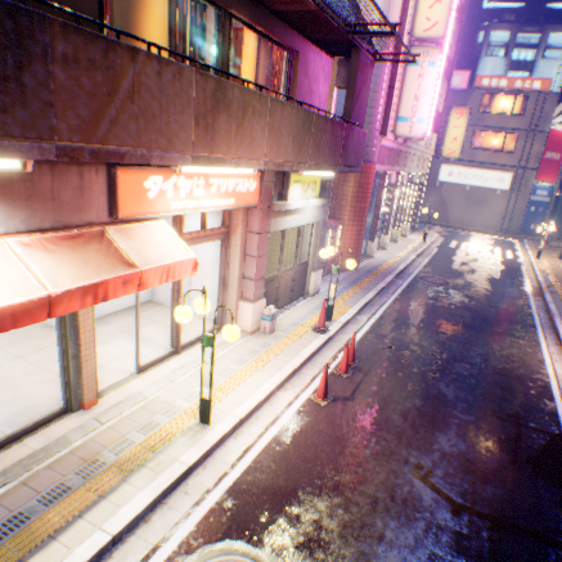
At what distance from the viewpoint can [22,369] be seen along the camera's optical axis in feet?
27.0

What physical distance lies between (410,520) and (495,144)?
38.2m

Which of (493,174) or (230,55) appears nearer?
(230,55)

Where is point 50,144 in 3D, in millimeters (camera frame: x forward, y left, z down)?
(4168, 2178, -1290)

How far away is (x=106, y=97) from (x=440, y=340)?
1070cm

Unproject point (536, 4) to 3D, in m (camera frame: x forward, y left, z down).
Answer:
(53.77, -33.95, -36.43)

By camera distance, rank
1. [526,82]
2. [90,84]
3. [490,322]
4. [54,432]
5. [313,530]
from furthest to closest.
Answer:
[526,82] > [490,322] > [54,432] > [313,530] > [90,84]

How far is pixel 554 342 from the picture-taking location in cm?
1272

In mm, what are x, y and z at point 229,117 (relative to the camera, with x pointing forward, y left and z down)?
(6450, 755, -2466)

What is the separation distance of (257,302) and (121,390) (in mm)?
3935

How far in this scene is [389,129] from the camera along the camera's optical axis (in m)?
16.6

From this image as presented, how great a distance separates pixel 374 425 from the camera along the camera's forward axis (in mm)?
7762

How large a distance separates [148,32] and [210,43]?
1.33 m

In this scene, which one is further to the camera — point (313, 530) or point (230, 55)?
point (230, 55)

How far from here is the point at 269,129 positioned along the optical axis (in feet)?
24.7

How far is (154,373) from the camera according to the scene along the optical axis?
8.49m

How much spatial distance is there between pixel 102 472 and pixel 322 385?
166 inches

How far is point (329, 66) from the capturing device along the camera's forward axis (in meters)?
12.2

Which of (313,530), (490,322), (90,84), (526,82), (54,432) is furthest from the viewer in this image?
(526,82)

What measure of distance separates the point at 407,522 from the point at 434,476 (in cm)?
120

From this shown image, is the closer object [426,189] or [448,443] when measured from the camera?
[448,443]

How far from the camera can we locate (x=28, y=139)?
396 cm

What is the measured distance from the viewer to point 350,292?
14.9 m
